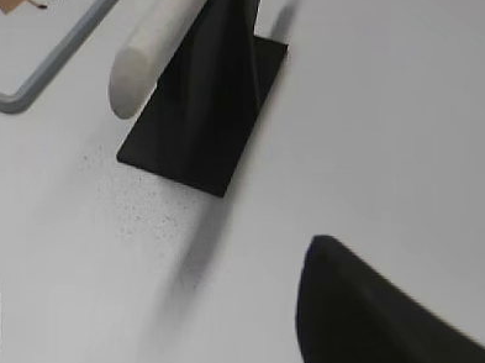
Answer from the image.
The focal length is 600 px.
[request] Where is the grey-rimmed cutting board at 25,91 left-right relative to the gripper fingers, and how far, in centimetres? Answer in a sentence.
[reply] For the fingers to line up with the grey-rimmed cutting board at 25,91, the hand should shift 8.5 centimetres to the left.
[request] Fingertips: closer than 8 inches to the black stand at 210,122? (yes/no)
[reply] no
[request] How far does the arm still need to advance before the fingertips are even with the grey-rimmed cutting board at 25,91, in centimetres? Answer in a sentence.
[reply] The approach-axis offset between the TCP and the grey-rimmed cutting board at 25,91 is 32.3 centimetres.
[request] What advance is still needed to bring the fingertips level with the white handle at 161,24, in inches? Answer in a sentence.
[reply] To be level with the white handle at 161,24, the gripper must still advance 6.9 inches.
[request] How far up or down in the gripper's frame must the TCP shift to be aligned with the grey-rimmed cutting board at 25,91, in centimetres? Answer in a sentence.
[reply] The gripper's vertical error to the grey-rimmed cutting board at 25,91, expressed in its own frame, is 6.3 centimetres down.
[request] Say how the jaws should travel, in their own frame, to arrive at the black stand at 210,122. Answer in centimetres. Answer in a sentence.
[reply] The TCP reaches the black stand at 210,122 after a tool-frame translation of 4.6 centimetres to the right, 7.5 centimetres down and 28.9 centimetres forward.
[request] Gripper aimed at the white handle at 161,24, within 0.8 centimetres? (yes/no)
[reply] no
